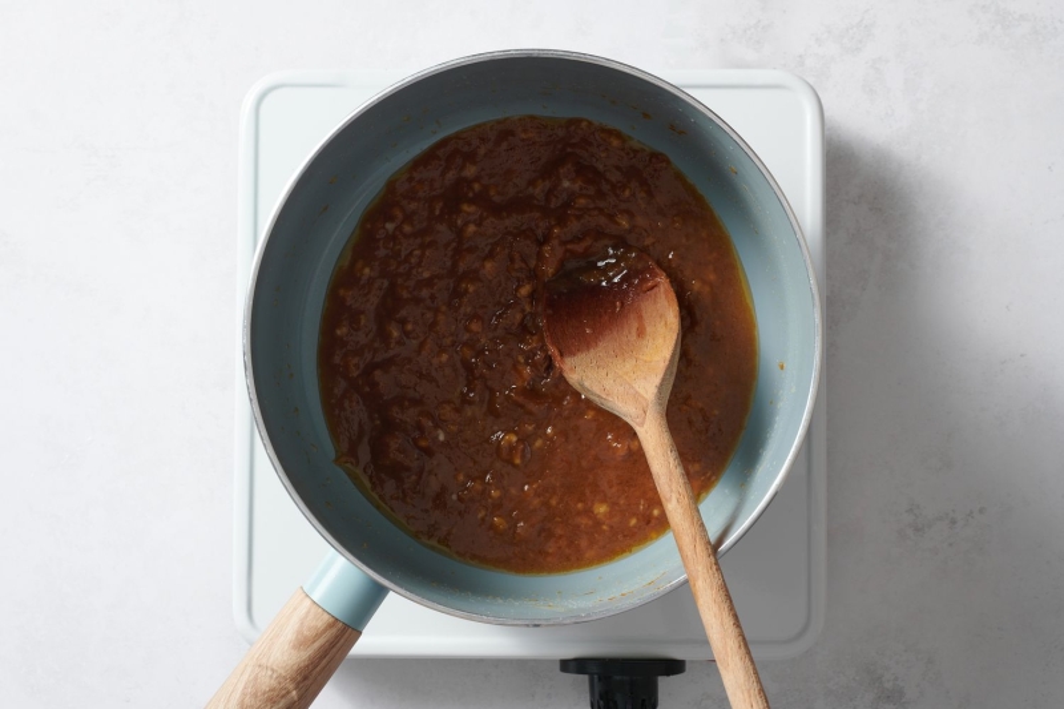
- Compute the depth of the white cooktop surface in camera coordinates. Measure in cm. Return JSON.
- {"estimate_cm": 57}
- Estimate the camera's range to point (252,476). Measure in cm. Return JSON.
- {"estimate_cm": 58}
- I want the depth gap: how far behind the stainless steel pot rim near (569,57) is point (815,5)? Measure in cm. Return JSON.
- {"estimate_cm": 11}
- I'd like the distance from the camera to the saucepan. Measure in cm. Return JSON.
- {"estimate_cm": 56}
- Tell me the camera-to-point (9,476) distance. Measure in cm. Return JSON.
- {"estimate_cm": 62}
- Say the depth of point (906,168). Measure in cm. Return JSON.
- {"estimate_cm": 61}
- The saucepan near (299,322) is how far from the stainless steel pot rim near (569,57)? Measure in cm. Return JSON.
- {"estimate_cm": 15}
